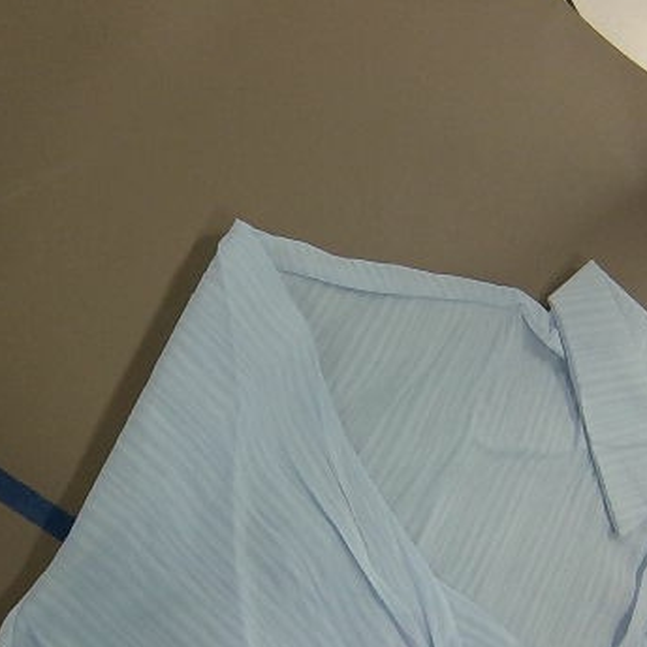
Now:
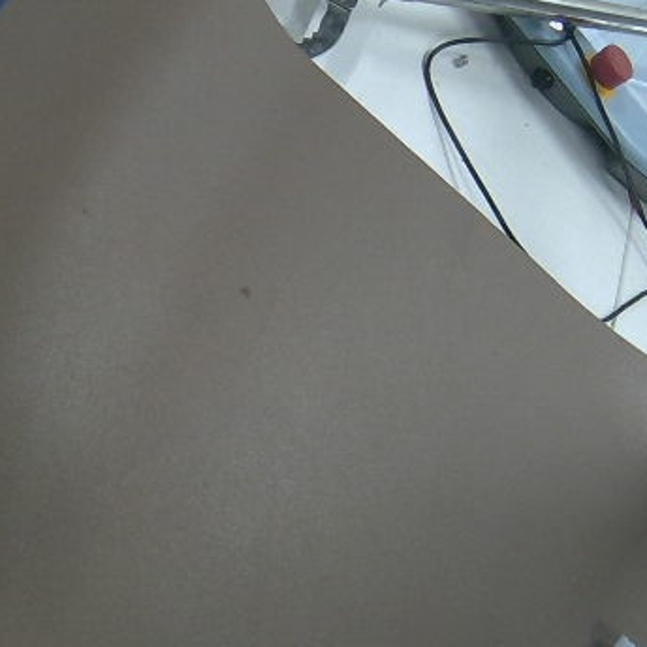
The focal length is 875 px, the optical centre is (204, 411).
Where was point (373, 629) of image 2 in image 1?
[386, 210]
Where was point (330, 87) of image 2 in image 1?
out of view
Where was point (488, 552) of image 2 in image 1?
[485, 184]
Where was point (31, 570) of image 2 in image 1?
[157, 121]
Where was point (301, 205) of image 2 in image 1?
out of view
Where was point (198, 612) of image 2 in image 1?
[262, 169]
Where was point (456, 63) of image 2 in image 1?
out of view
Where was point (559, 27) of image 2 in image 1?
out of view
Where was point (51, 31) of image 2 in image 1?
out of view
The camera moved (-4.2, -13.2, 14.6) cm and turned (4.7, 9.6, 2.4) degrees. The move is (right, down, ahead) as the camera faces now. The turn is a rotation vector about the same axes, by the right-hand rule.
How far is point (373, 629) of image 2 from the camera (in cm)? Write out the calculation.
Same point in image 1: (386, 210)
Lens distortion: small
With the camera's turn undone = (386, 210) rotated by (-4.7, -9.6, -2.4) degrees = (228, 283)
Disparity in y = 283 - 629 = -346 px
Pixels from centre = 283 - 411 = -128 px
Depth = (focal length * move down - pixels from centre * move ahead) / disparity = (875 * (-13.2) - (-128) * 14.6) / (-346) = (-11550 - (-1868.8)) / (-346) = -9681.2 / (-346) = 28.0 cm
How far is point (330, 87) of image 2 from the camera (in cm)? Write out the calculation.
Same point in image 1: out of view, so can't triangulate
Depth: about 35.0 cm
